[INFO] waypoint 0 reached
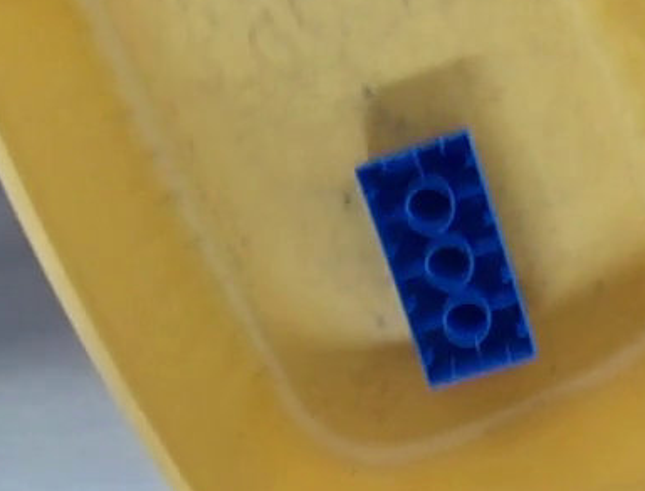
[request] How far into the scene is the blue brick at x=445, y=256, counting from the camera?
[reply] 182 mm or so.
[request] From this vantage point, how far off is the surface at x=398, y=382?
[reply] 216 mm, roughly.
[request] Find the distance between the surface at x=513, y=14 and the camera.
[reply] Roughly 186 mm from the viewpoint.
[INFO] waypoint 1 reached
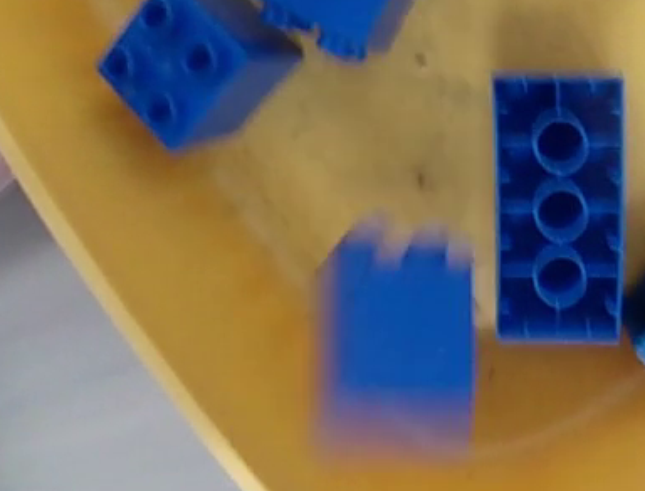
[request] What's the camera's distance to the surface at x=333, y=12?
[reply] Maybe 154 mm.
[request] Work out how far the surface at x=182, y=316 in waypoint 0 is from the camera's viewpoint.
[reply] Close to 197 mm.
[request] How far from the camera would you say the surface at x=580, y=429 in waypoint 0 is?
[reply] Estimated at 185 mm.
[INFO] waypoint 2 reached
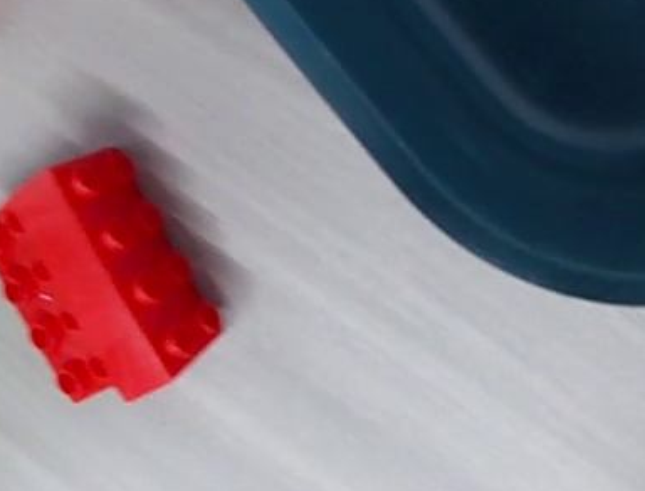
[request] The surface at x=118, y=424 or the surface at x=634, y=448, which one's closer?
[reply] The surface at x=634, y=448, it seems.
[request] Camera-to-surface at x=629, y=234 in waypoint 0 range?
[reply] The surface at x=629, y=234 in waypoint 0 sits about 192 mm away.
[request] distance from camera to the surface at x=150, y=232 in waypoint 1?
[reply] I'd estimate 169 mm.
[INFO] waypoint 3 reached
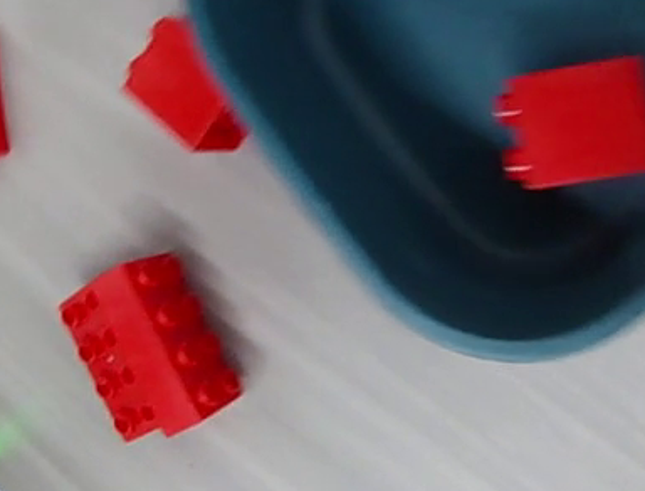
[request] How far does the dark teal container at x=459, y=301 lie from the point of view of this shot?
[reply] Depth: 190 mm.
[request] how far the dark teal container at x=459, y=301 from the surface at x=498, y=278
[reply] roughly 36 mm
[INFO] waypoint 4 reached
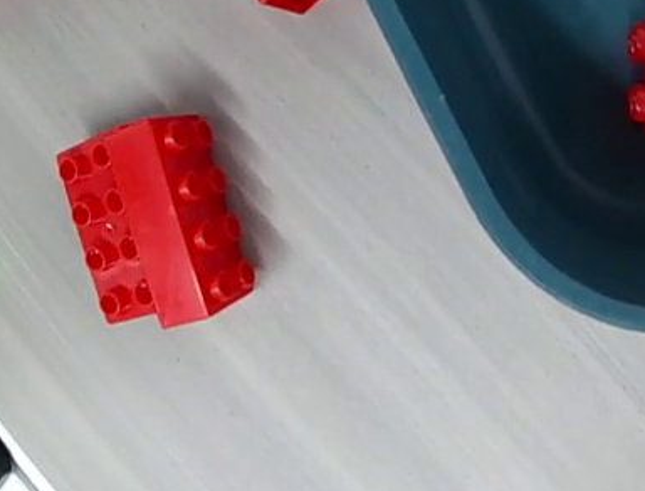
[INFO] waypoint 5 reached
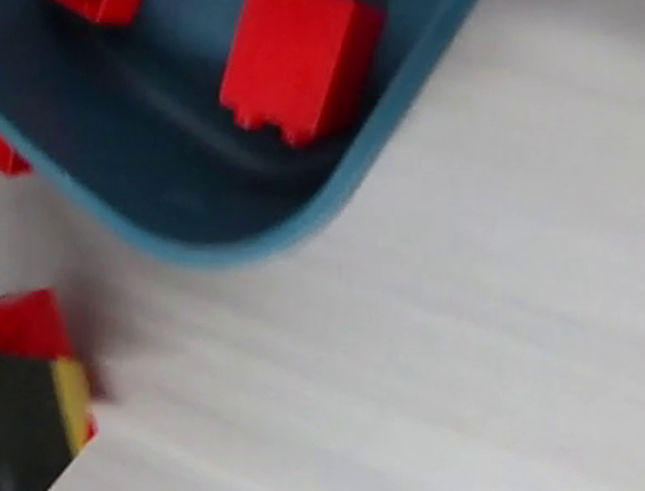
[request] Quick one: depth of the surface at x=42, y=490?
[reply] That's 218 mm.
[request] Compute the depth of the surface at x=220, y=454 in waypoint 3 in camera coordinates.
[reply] That's 279 mm.
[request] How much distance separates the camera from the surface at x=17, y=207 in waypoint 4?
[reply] Estimated at 272 mm.
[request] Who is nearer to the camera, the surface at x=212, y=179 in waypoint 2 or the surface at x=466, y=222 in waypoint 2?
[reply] It's the surface at x=466, y=222 in waypoint 2.
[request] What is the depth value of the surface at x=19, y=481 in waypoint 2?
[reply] Roughly 257 mm.
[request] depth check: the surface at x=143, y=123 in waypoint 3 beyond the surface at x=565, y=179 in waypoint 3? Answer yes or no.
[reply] Yes.
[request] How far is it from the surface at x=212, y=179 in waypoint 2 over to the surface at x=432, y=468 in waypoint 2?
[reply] It comes to 102 mm.
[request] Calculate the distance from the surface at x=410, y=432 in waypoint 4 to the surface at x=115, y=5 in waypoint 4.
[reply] That's roughly 183 mm.
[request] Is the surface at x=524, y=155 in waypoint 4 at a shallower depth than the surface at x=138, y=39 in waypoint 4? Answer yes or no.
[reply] Yes.
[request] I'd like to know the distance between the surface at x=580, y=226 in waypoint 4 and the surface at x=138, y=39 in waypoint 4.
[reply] Around 160 mm, point to point.
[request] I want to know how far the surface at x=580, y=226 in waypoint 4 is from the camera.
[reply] The depth is 186 mm.
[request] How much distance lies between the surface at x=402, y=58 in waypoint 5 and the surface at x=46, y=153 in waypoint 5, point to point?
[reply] About 107 mm apart.
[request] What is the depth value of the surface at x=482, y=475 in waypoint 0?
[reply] 193 mm from the camera.
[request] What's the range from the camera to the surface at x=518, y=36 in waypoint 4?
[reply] Its depth is about 193 mm.
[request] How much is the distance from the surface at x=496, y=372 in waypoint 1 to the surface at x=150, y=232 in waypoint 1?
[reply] About 102 mm apart.
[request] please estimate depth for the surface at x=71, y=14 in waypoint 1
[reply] The surface at x=71, y=14 in waypoint 1 sits about 187 mm away.
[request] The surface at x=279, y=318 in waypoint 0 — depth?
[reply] Estimated at 218 mm.
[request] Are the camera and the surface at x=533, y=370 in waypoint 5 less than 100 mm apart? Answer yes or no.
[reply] No.
